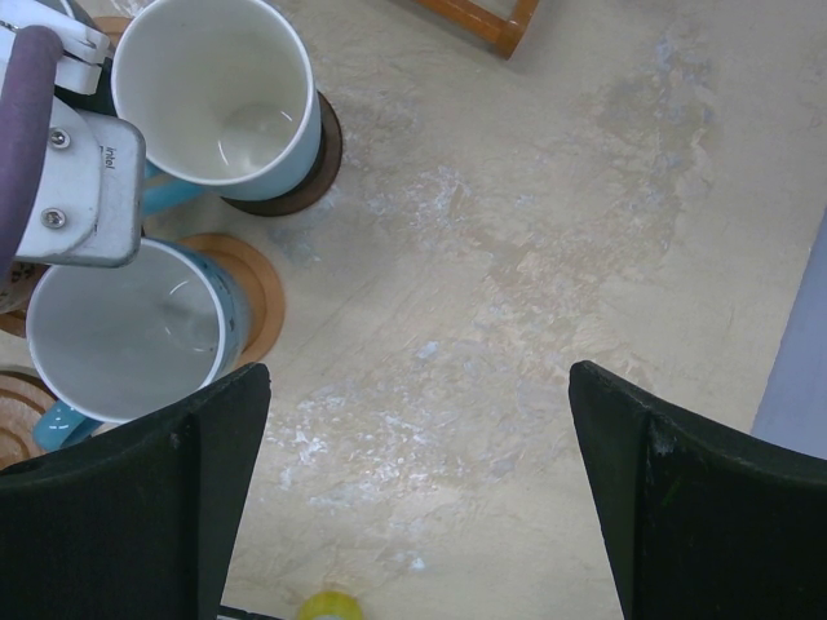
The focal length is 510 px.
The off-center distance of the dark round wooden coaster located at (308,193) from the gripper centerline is 71 millimetres left.
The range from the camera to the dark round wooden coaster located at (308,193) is 322 millimetres.
